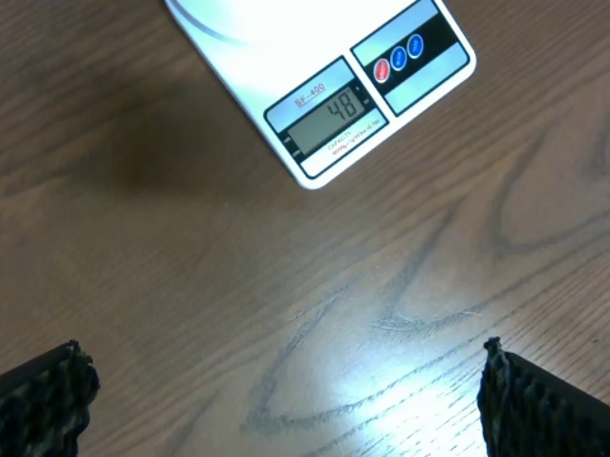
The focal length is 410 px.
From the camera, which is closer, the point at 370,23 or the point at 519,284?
the point at 370,23

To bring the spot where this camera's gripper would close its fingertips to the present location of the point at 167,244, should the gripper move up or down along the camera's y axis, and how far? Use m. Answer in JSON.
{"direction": "up", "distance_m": 0.023}

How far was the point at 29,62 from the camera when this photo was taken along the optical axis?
0.279m

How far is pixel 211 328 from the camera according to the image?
0.280m

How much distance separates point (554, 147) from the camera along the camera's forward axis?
30.4 centimetres

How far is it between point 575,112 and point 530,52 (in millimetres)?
55

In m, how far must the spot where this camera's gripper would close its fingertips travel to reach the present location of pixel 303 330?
0.193

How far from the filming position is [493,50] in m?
0.304

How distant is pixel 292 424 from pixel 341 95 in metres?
0.225

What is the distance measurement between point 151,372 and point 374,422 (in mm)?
156

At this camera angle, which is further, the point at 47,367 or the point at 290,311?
the point at 290,311

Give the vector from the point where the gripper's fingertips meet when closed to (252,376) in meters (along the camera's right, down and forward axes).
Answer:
(-0.032, 0.067, 0.185)

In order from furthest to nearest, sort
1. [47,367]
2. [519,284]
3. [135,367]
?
[519,284]
[135,367]
[47,367]

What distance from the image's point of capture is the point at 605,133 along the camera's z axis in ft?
1.009

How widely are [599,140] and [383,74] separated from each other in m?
0.170

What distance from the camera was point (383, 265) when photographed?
11.44 inches

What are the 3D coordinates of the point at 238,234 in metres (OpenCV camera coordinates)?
(-0.046, 0.004, 0.284)

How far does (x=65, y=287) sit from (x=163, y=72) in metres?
0.163

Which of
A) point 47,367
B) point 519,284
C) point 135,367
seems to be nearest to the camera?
point 47,367

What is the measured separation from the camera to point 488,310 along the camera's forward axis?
295 mm

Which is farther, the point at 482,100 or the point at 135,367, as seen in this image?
the point at 482,100

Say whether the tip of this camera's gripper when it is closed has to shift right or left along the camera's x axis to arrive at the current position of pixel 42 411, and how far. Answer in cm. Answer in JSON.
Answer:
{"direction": "left", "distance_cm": 4.4}

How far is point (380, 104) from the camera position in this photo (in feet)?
0.916

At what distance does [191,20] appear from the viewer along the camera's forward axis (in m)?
0.264

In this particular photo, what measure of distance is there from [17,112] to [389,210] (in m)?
0.268

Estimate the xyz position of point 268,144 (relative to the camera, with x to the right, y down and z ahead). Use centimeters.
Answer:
(-2.4, -5.6, 27.1)

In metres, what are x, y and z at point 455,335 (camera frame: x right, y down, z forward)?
(0.105, 0.075, 0.292)
